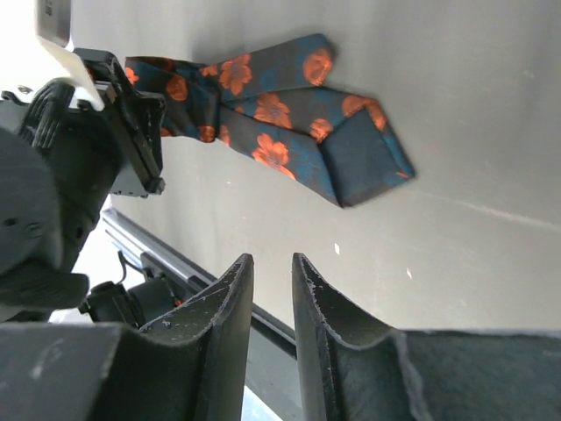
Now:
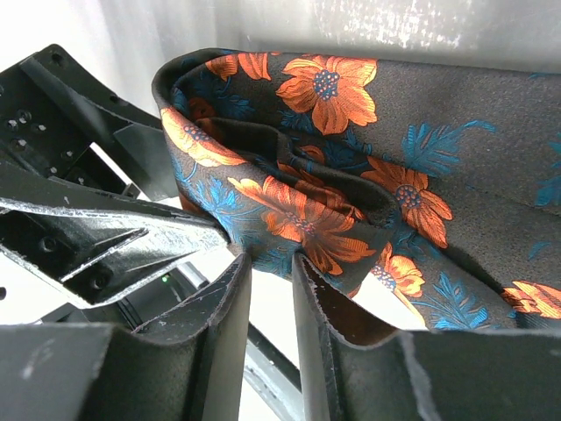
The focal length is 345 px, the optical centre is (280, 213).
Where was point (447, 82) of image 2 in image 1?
[271, 53]
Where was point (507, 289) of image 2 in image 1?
[311, 133]
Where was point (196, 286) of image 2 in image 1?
[186, 279]
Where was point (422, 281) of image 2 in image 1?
[287, 150]
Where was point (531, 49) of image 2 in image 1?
[291, 37]
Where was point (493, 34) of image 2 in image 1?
[282, 36]
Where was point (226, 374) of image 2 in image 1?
on the gripper
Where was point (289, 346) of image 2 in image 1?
hidden
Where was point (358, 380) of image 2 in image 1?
on the gripper
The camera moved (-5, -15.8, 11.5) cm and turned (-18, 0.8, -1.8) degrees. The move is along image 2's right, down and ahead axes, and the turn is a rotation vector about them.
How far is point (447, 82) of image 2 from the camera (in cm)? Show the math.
Match in image 1: (271, 53)
Lens distortion: small
Without the rotation = (271, 53) rotated by (18, -0.8, 1.8) degrees = (272, -108)
Disparity in y = -108 - 82 = -190 px
Pixels from centre = -108 - 213 = -321 px
Depth = (focal length × move down - pixels from centre × move ahead) / disparity = (345 × (-15.8) - (-321) × 11.5) / (-190) = (-5451 - (-3691.5)) / (-190) = -1759.5 / (-190) = 9.3 cm
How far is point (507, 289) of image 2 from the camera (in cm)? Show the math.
Match in image 1: (311, 133)
Lens distortion: small
Without the rotation = (311, 133) rotated by (18, -0.8, 1.8) degrees = (315, 7)
Disparity in y = 7 - 289 = -282 px
Pixels from centre = 7 - 213 = -206 px
Depth = (focal length × move down - pixels from centre × move ahead) / disparity = (345 × (-15.8) - (-206) × 11.5) / (-282) = (-5451 - (-2369)) / (-282) = -3082 / (-282) = 10.9 cm
